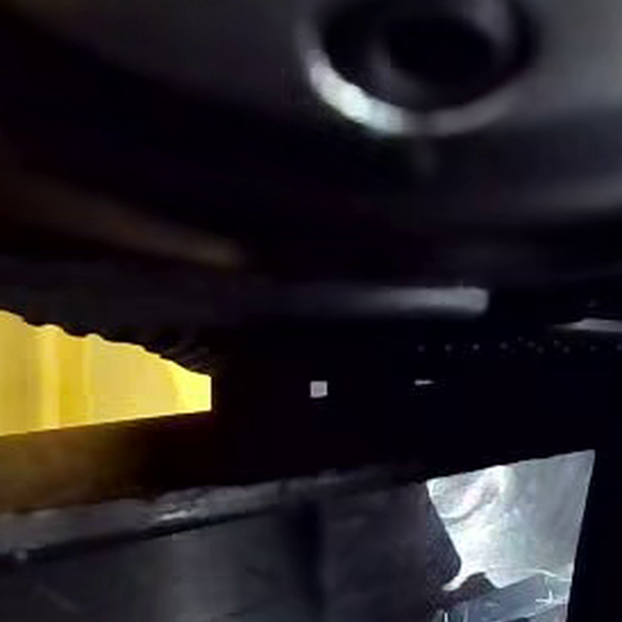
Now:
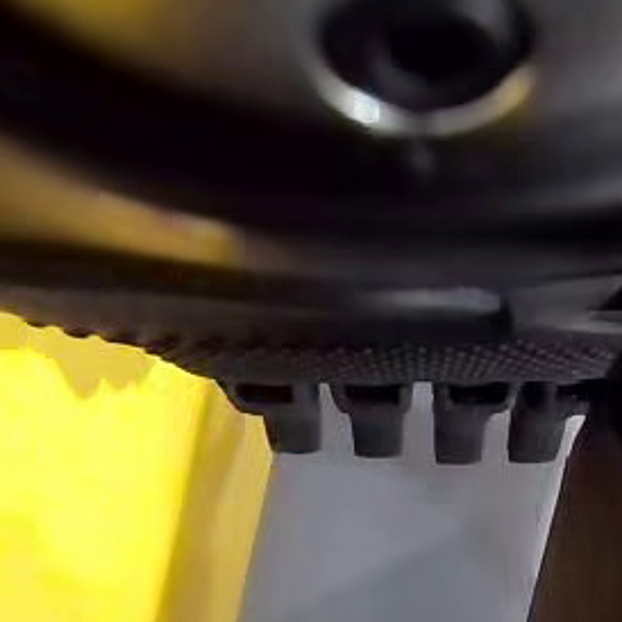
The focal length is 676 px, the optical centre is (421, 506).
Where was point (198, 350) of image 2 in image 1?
on the gripper
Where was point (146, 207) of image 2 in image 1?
on the gripper
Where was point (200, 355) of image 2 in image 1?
on the gripper
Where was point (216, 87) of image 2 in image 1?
on the gripper
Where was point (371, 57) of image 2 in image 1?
on the gripper
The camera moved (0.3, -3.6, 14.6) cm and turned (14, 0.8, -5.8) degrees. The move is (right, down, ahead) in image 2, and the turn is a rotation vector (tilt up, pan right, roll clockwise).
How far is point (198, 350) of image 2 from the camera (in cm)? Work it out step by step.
Match in image 1: it moves with the camera, so can't triangulate
Estimated depth ≈ 7.4 cm
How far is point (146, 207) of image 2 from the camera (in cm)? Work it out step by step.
Match in image 1: it moves with the camera, so can't triangulate
Estimated depth ≈ 4.6 cm
